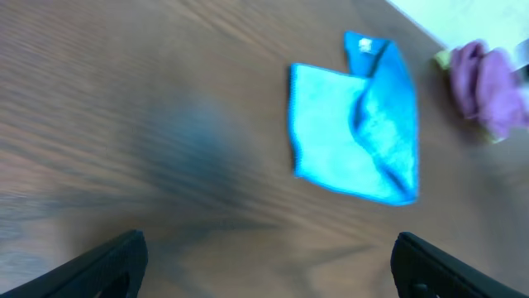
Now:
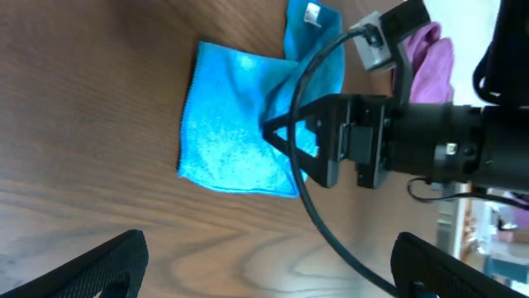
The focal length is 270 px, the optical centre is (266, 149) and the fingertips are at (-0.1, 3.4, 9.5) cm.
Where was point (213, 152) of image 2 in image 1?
[321, 154]
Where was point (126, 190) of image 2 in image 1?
[255, 188]
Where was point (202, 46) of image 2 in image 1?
[293, 66]
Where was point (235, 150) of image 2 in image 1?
[340, 152]
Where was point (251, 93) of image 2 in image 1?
[339, 102]
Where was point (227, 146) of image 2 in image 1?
[332, 149]
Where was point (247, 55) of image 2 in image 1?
[329, 72]
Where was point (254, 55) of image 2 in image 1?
[334, 73]
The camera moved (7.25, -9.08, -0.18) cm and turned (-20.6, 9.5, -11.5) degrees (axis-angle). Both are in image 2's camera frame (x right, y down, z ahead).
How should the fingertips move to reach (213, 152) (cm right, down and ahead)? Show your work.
Match in image 1: (321, 154)
Lens distortion: small
Corrected for the turn = (321, 154) rotated by (20.6, -9.5, 11.5) degrees = (285, 62)
Disparity in y = 62 - 152 = -90 px
Pixels from centre = 62 - 149 = -87 px
Depth = (focal length * move down - pixels from centre * move ahead) / disparity = (270 * (-9.08) - (-87) * (-0.18)) / (-90) = (-2451.6 - 15.66) / (-90) = -2467.26 / (-90) = 27.4 cm
Right of the camera = (x - centre x) * depth / focal length = (213 - 266) * 27.4 / 270 = -5.4 cm
Down from the camera = (y - centre y) * depth / focal length = (152 - 149) * 27.4 / 270 = 0.3 cm
Offset = (right, down, depth) - fingertips = (-5.4, 0.3, 27.4) - (-0.1, 3.4, 9.5) = (-5.3, -3.1, 17.9) cm
Between the fingers? no
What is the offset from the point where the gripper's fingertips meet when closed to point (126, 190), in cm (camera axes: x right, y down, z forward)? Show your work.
Match in image 1: (255, 188)
Lens distortion: small
Corrected for the turn = (255, 188) rotated by (20.6, -9.5, 11.5) degrees = (211, 82)
Disparity in y = 82 - 190 = -108 px
Pixels from centre = 82 - 149 = -67 px
Depth = (focal length * move down - pixels from centre * move ahead) / disparity = (270 * (-9.08) - (-67) * (-0.18)) / (-108) = (-2451.6 - 12.06) / (-108) = -2463.66 / (-108) = 22.8 cm
Right of the camera ~ -12.0 cm
Down from the camera ~ 3.5 cm
Offset = (right, down, depth) - fingertips = (-12.0, 3.5, 22.8) - (-0.1, 3.4, 9.5) = (-11.9, 0.1, 13.3) cm
Between the fingers? no
